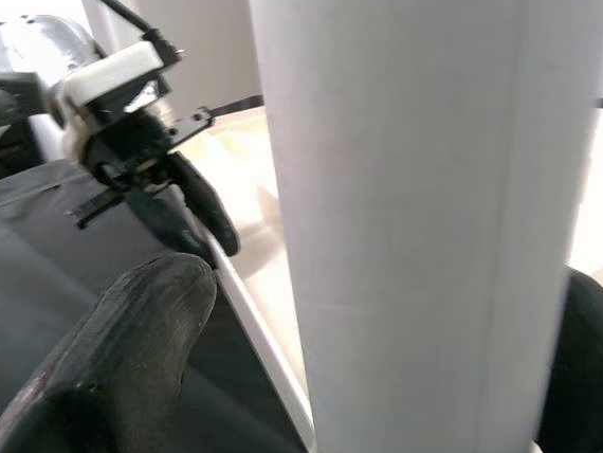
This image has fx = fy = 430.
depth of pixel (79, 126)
It's 8.4 inches away.
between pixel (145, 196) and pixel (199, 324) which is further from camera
pixel (145, 196)
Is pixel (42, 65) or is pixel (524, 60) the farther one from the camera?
Probably pixel (42, 65).
